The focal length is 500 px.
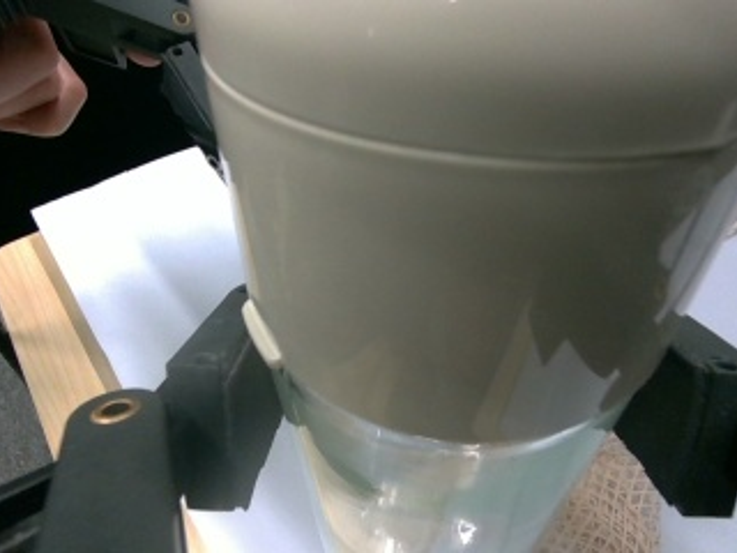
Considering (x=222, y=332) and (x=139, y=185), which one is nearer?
(x=222, y=332)

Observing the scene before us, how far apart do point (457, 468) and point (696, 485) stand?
3.7cm

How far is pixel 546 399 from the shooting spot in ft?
0.207

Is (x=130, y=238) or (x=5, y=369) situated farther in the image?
(x=5, y=369)

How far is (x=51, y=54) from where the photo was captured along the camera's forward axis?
169 millimetres

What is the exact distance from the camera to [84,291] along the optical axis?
397mm

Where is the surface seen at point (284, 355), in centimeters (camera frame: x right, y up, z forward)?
(-1.2, -1.1, 7.3)

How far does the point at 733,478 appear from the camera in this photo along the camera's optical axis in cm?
7.1

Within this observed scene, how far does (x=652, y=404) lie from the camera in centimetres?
7.9

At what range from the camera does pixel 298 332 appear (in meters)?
0.067

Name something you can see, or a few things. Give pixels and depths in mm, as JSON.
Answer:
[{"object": "wide beige cap", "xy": [482, 173], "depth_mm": 45}]

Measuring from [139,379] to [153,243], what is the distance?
5.63 inches

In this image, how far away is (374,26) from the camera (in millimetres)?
41

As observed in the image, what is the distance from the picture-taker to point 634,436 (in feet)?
0.277

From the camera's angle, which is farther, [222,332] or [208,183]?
[208,183]

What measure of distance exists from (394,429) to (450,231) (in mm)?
33

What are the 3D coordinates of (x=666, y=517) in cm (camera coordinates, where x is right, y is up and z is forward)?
(14.7, -11.9, 23.9)

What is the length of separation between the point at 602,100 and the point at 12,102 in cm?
20.8
